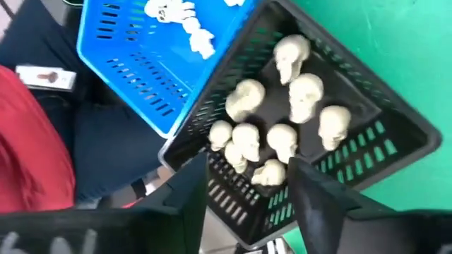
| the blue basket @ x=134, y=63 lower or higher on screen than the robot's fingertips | Higher. |
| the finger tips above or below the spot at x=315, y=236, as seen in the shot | Above. |
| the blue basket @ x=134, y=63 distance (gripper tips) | 16.6 cm. |
